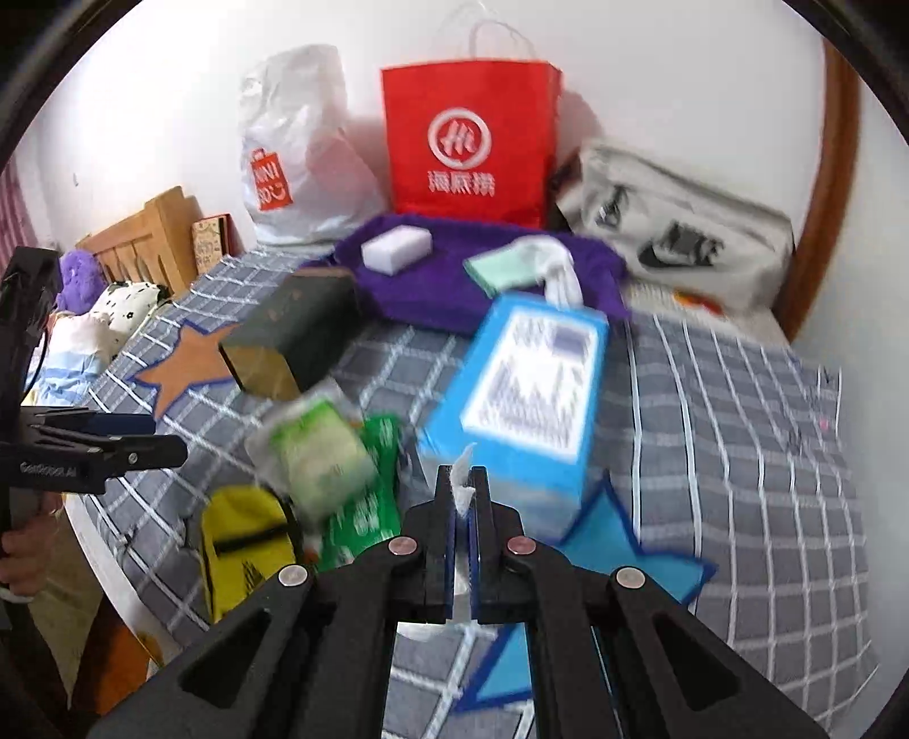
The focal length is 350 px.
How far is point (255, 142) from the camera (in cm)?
35.1
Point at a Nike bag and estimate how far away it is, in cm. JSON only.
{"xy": [676, 238], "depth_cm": 35.1}
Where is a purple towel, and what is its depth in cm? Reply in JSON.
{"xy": [433, 283], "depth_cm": 38.5}
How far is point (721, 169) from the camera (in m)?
0.36
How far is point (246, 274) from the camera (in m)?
0.44
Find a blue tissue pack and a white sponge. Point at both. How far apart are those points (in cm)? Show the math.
Blue tissue pack: pixel (528, 392), depth ~ 19.8 cm
White sponge: pixel (396, 249), depth ~ 38.6 cm
Offset across the image ~ 20.2 cm
Depth offset = 38.6 - 19.8 = 18.8 cm
Total distance = sqrt(offset across the image**2 + depth offset**2) = sqrt(20.2**2 + 18.8**2) = 27.6 cm
